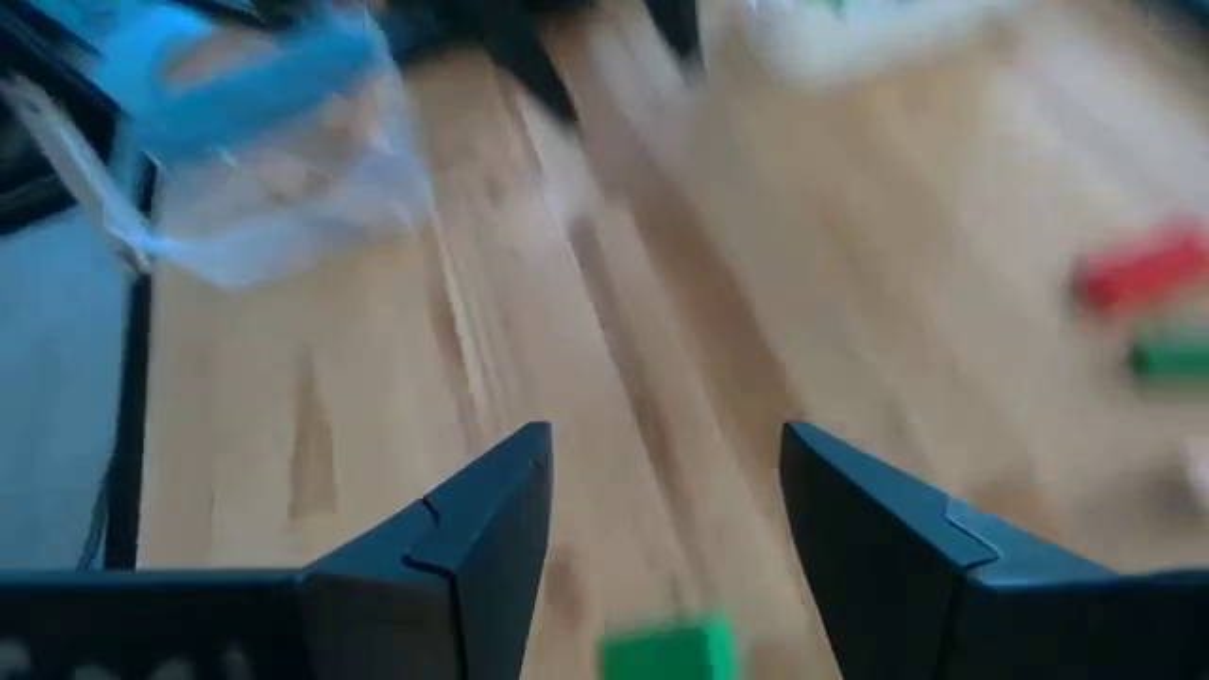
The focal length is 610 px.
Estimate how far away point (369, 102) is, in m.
0.451
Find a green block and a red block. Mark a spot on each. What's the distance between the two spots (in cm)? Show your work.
Green block: at (686, 650), depth ≈ 27.3 cm
Red block: at (1126, 276), depth ≈ 30.9 cm
Offset in the image plane ≈ 28.6 cm
Depth offset = 30.9 − 27.3 = 3.6 cm
Straight-line distance = √(offset in the image plane² + depth offset²) = √(28.6² + 3.6²) = 28.8 cm
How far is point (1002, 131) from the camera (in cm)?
37.8
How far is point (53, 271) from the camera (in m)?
0.506
